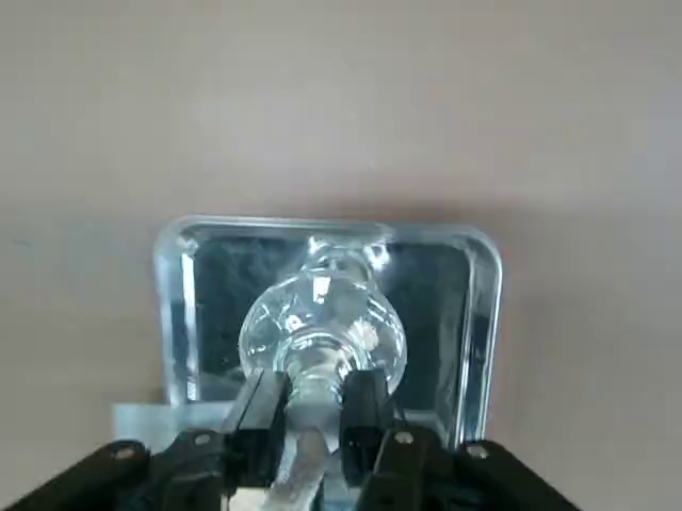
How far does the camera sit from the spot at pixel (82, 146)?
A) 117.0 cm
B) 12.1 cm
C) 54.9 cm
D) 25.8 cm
D) 25.8 cm
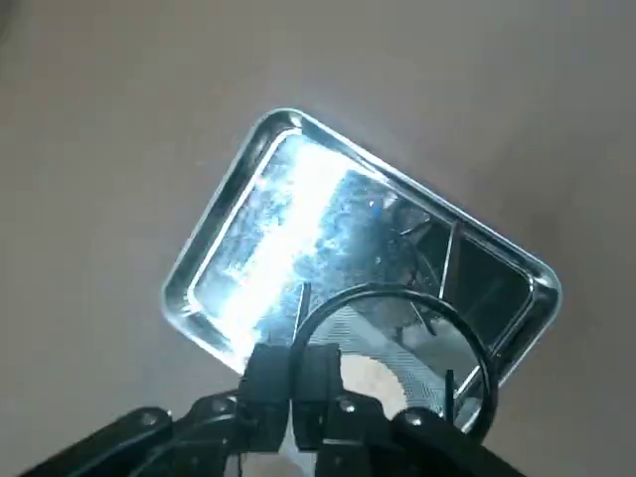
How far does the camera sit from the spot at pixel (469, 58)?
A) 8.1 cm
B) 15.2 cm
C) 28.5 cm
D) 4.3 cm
C) 28.5 cm
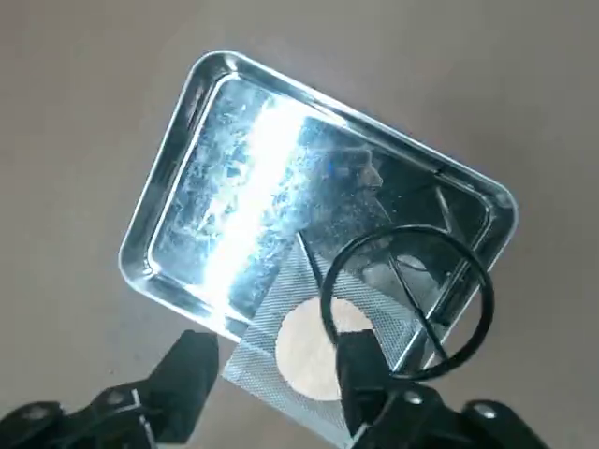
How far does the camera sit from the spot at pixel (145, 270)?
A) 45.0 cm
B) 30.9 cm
B) 30.9 cm
